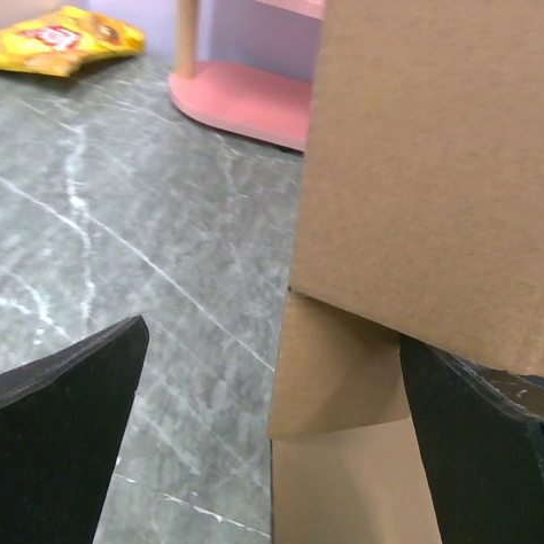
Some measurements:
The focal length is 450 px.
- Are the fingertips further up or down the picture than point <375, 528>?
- up
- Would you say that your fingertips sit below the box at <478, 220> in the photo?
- yes
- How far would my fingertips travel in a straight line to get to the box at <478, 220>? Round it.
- 8 centimeters
